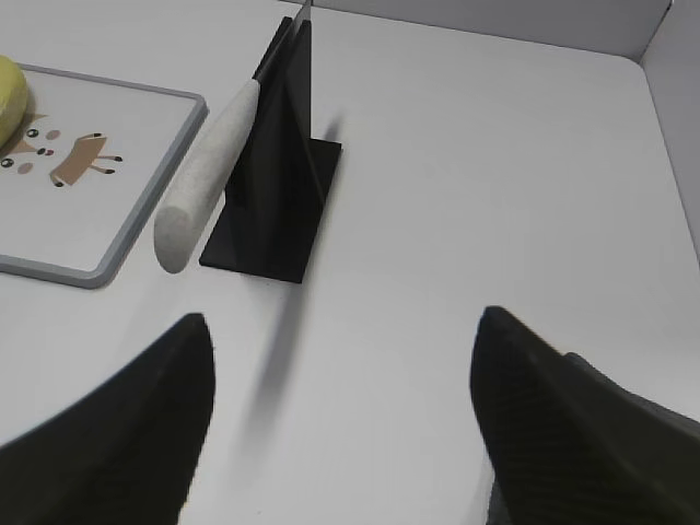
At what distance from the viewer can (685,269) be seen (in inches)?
16.78

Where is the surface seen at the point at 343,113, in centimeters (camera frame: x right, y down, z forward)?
(-0.8, -12.5, 52.0)

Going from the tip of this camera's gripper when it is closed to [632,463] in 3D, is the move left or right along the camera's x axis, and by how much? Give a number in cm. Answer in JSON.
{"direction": "right", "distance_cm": 3.5}

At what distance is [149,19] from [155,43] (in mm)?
48

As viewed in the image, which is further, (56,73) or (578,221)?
(56,73)

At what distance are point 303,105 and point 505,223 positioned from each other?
0.624 feet

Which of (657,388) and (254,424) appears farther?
(657,388)

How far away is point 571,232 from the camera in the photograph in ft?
1.453

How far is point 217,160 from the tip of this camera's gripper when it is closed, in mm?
170

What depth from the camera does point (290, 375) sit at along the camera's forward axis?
0.350m

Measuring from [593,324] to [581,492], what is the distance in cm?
34.9

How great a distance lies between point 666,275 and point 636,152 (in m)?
0.143

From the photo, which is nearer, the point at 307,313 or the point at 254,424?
the point at 254,424

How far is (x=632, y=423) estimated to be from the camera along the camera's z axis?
76 mm

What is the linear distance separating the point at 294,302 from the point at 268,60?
0.164 meters

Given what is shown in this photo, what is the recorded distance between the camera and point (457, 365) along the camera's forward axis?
0.362 metres

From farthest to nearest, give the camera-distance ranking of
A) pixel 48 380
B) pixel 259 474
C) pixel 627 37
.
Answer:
pixel 627 37
pixel 48 380
pixel 259 474

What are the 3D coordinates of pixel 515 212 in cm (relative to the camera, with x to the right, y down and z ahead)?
(13.8, -2.5, 45.3)

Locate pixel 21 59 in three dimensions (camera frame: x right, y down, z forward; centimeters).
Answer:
(-32.7, -18.1, 53.5)

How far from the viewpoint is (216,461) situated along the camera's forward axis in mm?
315

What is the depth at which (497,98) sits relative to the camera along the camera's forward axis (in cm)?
54.9

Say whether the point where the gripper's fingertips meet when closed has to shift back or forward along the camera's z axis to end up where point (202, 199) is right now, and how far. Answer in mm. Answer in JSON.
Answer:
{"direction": "forward", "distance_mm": 129}

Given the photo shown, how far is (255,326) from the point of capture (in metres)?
0.371

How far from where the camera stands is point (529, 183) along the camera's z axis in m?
0.476

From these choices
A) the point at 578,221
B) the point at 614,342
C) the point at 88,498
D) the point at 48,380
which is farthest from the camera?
the point at 578,221

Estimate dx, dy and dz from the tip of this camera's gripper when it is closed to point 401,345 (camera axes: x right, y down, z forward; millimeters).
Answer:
(35, 45, 248)

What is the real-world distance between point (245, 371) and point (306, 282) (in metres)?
0.079
